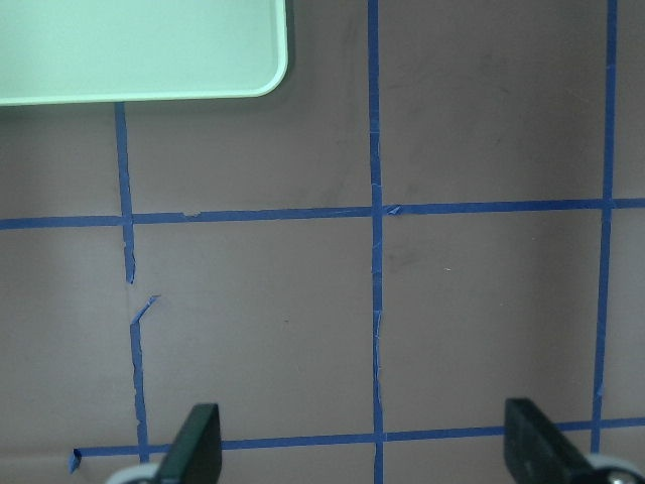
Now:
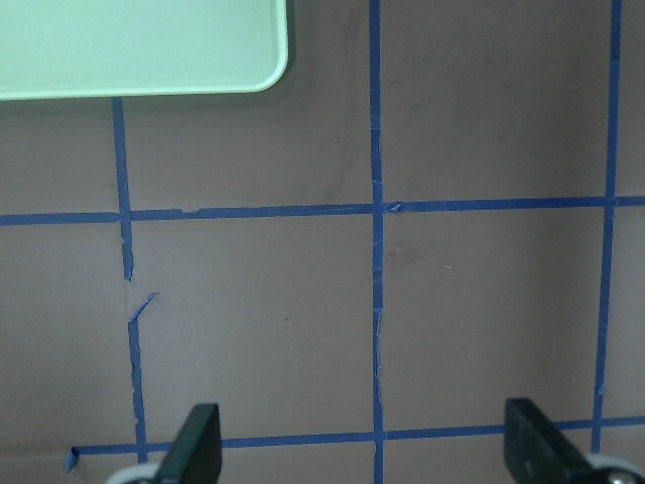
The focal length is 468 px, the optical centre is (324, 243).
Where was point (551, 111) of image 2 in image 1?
[548, 114]
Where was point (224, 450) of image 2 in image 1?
[224, 451]
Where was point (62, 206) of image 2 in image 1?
[65, 209]
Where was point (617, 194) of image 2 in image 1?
[614, 196]
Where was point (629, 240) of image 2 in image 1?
[627, 242]
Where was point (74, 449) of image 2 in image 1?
[76, 450]
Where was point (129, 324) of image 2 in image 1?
[131, 326]
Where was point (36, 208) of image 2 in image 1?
[39, 211]
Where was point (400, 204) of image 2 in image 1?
[399, 206]
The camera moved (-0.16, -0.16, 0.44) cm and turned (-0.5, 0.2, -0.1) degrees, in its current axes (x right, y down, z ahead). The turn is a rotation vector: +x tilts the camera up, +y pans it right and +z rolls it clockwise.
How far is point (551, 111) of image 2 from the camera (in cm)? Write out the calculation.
Same point in image 1: (548, 114)
Lens distortion: small
Corrected for the turn = (548, 114) rotated by (0.5, -0.2, 0.1) degrees = (547, 110)
Parallax in x = 547 - 551 = -4 px, too small to triangulate
Estimated depth ≈ 45.7 cm
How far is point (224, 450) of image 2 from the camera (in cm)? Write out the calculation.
Same point in image 1: (224, 451)
Lens distortion: small
Corrected for the turn = (224, 451) rotated by (0.5, -0.2, 0.1) degrees = (222, 446)
Parallax in y = 446 - 450 = -4 px, too small to triangulate
Estimated depth ≈ 48.3 cm
